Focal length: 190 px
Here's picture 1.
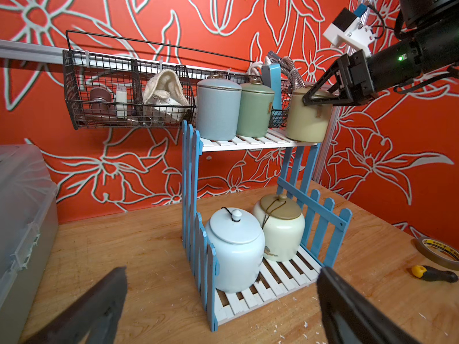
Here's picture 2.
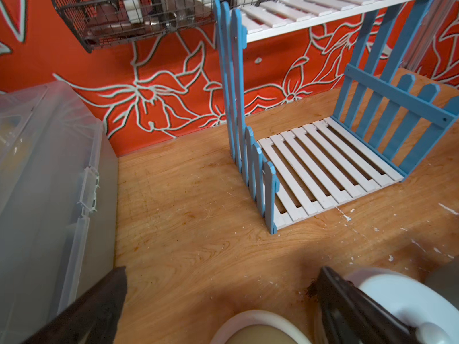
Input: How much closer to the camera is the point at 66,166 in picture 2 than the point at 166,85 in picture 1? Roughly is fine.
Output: 0.13m
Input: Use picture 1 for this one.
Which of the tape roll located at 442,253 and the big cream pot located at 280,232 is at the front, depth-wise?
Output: The big cream pot
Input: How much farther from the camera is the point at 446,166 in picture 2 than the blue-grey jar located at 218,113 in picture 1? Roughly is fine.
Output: 0.10m
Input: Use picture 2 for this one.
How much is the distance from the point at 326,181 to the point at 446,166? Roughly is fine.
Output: 0.25m
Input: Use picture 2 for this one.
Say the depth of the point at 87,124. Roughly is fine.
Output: 0.37m
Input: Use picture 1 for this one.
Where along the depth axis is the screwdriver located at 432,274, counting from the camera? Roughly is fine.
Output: 0.48m
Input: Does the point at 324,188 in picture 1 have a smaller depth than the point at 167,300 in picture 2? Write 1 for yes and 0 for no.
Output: 0
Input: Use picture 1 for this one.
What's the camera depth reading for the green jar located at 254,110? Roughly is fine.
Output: 0.36m
